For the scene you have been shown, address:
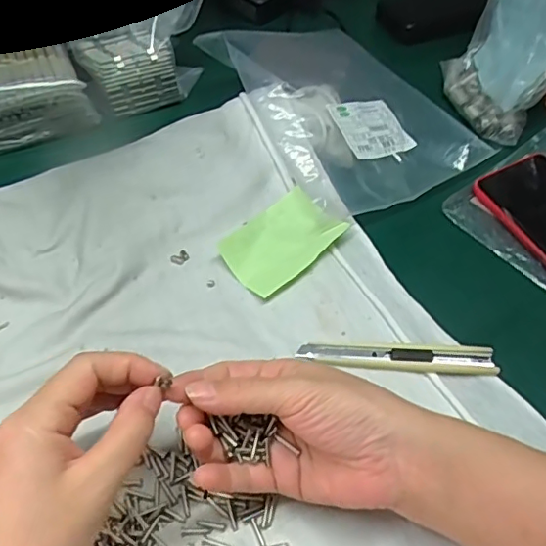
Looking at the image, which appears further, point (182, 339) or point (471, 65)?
point (471, 65)

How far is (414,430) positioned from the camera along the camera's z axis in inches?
10.89

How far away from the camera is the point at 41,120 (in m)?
0.509

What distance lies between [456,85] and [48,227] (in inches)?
16.77

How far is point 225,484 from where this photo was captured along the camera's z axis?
0.916 feet

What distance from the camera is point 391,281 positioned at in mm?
425

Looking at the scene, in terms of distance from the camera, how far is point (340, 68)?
55.2cm

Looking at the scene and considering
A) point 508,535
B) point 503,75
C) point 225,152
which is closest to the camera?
point 508,535

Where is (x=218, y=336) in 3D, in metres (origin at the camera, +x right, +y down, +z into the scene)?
(-0.039, 0.045, 0.395)

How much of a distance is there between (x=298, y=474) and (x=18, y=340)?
0.723 ft

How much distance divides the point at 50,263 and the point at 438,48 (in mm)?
468

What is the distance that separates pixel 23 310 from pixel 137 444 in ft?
0.651

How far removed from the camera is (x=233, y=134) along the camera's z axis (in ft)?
1.574

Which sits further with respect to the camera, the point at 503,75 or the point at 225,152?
the point at 503,75

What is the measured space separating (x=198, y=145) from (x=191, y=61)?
0.551 ft

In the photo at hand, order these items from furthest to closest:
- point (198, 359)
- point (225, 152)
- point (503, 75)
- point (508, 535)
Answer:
point (503, 75), point (225, 152), point (198, 359), point (508, 535)

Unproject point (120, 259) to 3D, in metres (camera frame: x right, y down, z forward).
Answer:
(-0.116, -0.010, 0.424)

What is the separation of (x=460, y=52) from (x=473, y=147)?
0.483 ft

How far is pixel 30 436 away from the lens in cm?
23.2

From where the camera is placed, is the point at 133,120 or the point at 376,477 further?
the point at 133,120

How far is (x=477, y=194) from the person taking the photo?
492mm

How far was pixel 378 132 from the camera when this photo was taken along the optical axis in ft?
1.674

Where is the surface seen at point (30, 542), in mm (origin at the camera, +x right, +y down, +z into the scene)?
(-95, 106, 219)
